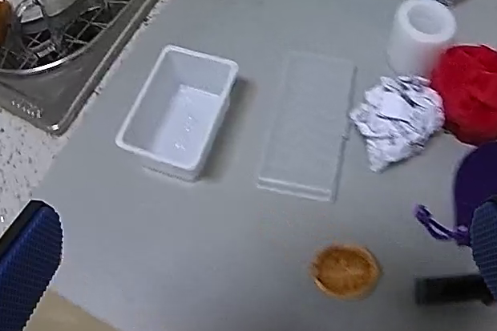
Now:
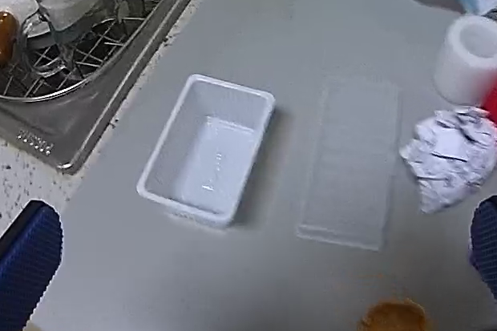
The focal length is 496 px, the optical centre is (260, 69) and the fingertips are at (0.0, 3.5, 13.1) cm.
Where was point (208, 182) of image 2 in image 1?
[179, 141]
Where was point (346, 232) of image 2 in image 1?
[300, 184]
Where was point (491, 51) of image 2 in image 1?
[436, 28]
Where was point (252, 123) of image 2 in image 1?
[219, 89]
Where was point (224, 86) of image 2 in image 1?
[194, 56]
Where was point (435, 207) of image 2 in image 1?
[382, 165]
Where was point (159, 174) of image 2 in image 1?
[136, 131]
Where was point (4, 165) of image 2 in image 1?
out of view
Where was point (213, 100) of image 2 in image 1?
[185, 69]
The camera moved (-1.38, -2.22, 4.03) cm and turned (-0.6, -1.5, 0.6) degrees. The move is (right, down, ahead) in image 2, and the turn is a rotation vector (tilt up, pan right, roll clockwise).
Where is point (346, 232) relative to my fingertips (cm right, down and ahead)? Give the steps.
In image 1: (300, 184)
Lens distortion: too large to triangulate
Depth ≈ 26.5 cm
Right of the camera ≈ 4.8 cm
Down from the camera ≈ 9.1 cm
From the fingertips = (right, down, depth) - fingertips = (4.8, 9.1, 26.5) - (0.0, 3.5, 13.1) = (4.8, 5.6, 13.4) cm
Between the fingers? no
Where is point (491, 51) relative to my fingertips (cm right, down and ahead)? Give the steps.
In image 1: (436, 28)
Lens distortion: too large to triangulate
Depth ≈ 29.2 cm
Right of the camera ≈ 14.8 cm
Down from the camera ≈ -1.2 cm
From the fingertips = (right, down, depth) - fingertips = (14.8, -1.2, 29.2) - (0.0, 3.5, 13.1) = (14.8, -4.7, 16.1) cm
Between the fingers? no
